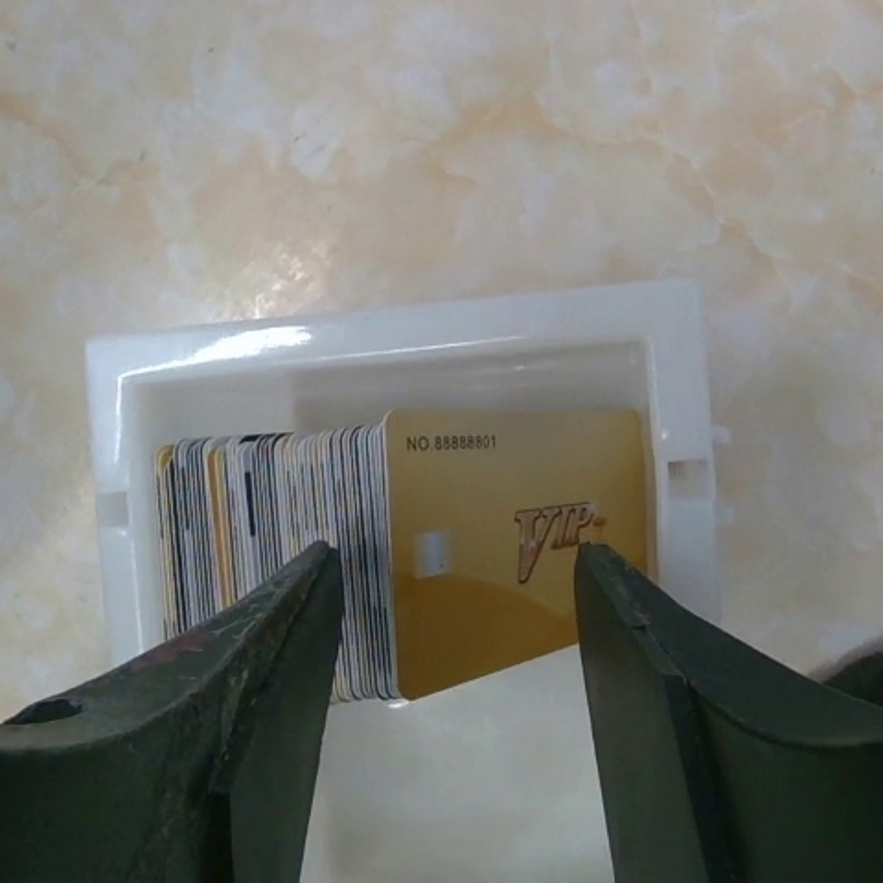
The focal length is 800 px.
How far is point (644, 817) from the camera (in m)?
0.099
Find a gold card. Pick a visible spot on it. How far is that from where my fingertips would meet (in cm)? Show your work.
Where the fingertips would meet: at (461, 556), depth ≈ 14.9 cm
Gold card: at (517, 482), depth ≈ 15.1 cm
Forward = object depth - fingertip depth = 15.1 - 14.9 = 0.2 cm
Right of the fingertips ≈ 1.1 cm
Down from the fingertips ≈ -1.4 cm
Total distance = sqrt(forward^2 + right^2 + down^2) = sqrt(0.2^2 + 1.1^2 + (-1.4)^2) = 1.8 cm
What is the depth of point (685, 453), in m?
0.139
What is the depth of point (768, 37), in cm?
20.6
